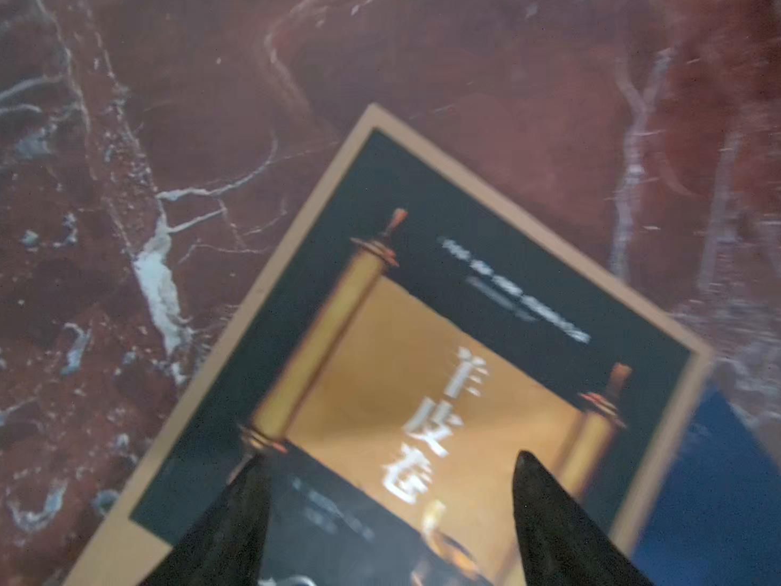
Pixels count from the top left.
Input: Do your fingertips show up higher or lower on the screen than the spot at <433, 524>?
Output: higher
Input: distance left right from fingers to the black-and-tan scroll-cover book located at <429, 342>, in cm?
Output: 1.3 right
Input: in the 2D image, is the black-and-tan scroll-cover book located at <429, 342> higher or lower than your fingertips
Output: higher
